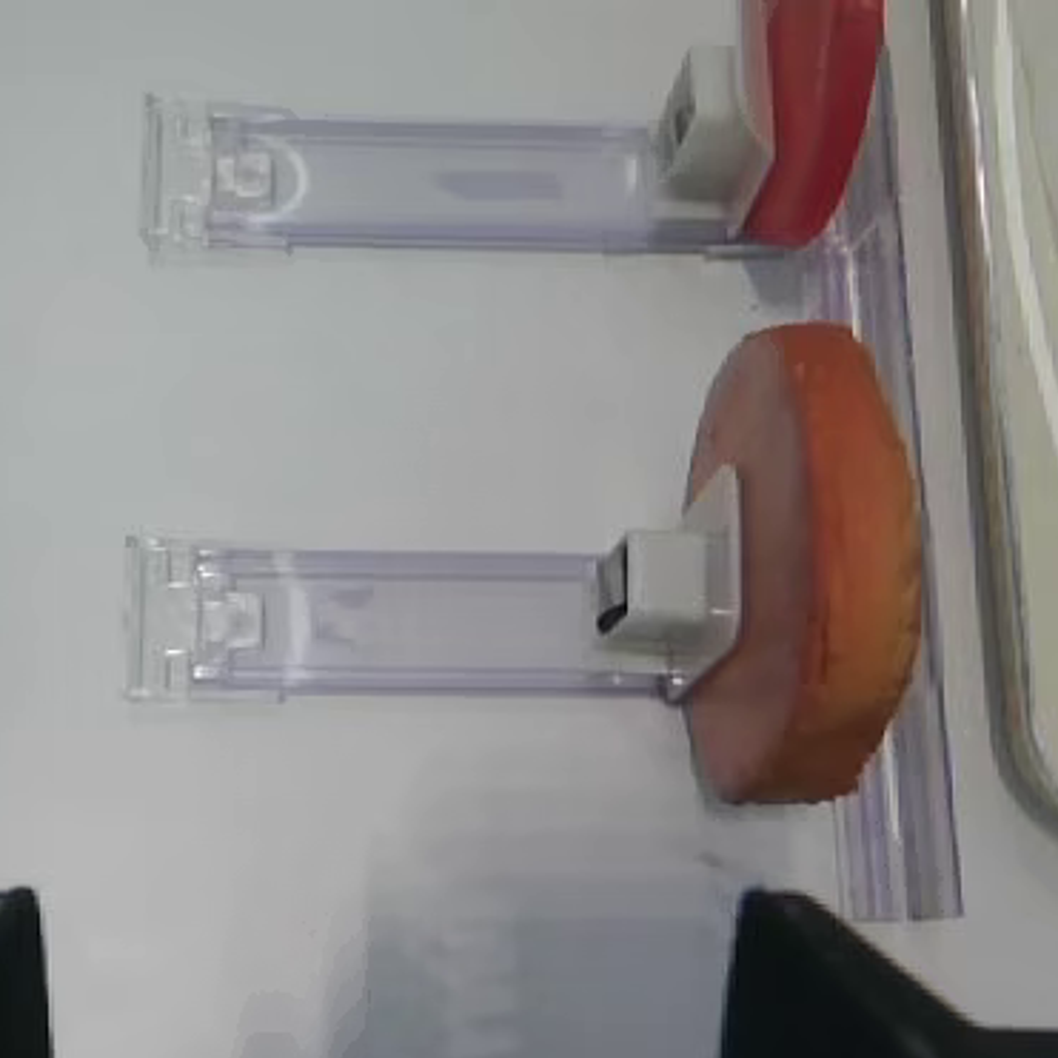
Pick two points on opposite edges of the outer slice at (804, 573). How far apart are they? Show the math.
Actual size ≈ 8.7 cm
Opposite edges: (804, 326), (804, 799)
Size in the image = 799 - 326 = 473 px
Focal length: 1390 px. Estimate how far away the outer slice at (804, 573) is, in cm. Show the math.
Depth = focal length · actual size / size in the image = 1390 · 8.7 / 473 = 25.6 cm
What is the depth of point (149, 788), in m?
0.317
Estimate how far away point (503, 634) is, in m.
0.327
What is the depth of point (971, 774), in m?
0.324
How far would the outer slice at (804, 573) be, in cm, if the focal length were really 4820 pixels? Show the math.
Depth = focal length · actual size / size in the image = 4820 · 8.7 / 473 = 88.7 cm
